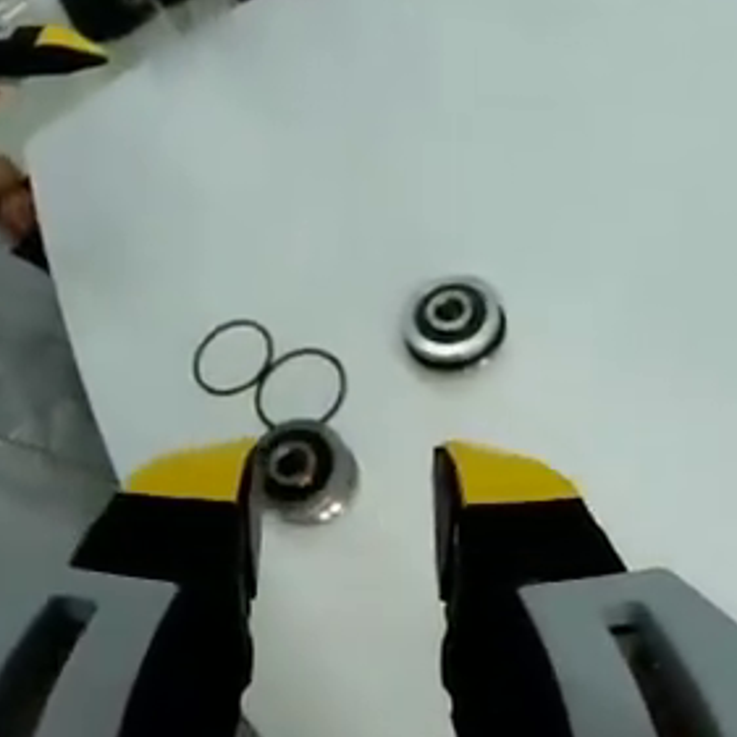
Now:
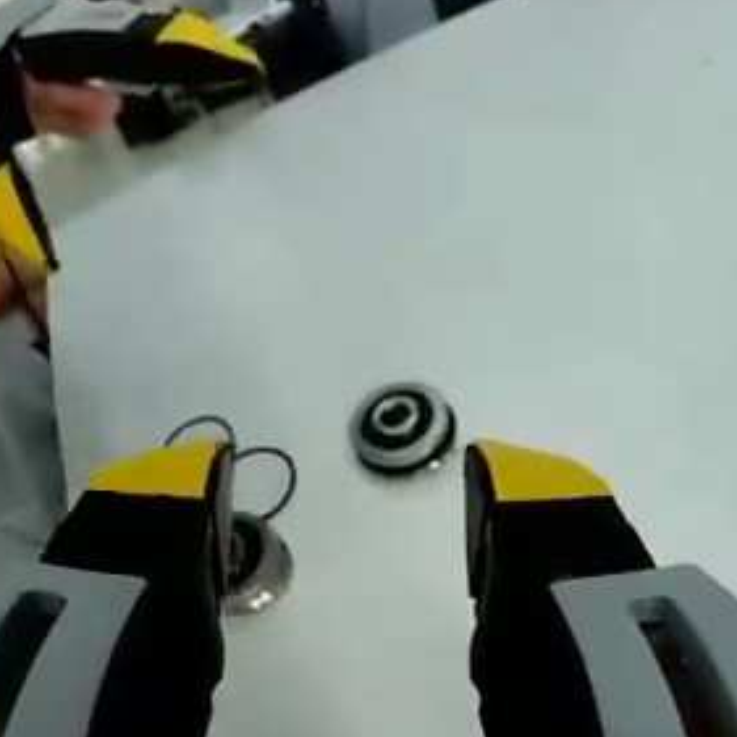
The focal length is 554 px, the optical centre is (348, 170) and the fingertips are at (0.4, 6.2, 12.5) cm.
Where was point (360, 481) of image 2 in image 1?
[415, 380]
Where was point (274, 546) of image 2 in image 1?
[341, 453]
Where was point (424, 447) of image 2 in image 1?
[479, 343]
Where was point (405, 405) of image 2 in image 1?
[457, 299]
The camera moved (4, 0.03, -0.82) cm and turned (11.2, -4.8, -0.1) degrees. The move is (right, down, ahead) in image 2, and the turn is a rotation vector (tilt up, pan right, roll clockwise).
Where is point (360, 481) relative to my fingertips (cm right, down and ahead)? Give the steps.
In image 1: (415, 380)
Lens distortion: noticeable, but triangulation still works here
Without the rotation = (415, 380) rotated by (-11.2, 4.8, 0.1) degrees = (472, 520)
Shift in x = 472 − 360 = 112 px
Pixels from centre = 472 − 348 = 124 px
Depth = (focal length × move right − pixels from centre × move ahead) / shift = (554 × 4 − 124 × (-0.82)) / 112 = (2216 − (-101.68)) / 112 = 2317.68 / 112 = 20.7 cm
Right of the camera ≈ 0.5 cm
Down from the camera ≈ 13.1 cm
Offset = (right, down, depth) − fingertips = (0.5, 13.1, 20.7) − (0.4, 6.2, 12.5) = (0.1, 6.9, 8.2) cm
Between the fingers? no
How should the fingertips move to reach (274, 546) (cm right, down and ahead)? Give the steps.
In image 1: (341, 453)
Lens distortion: too large to triangulate
Depth by eye ≈ 17.0 cm
Right of the camera ≈ -2.8 cm
Down from the camera ≈ 13.9 cm
Offset = (right, down, depth) − fingertips = (-2.8, 13.9, 17.0) − (0.4, 6.2, 12.5) = (-3.2, 7.7, 4.5) cm
Between the fingers? no
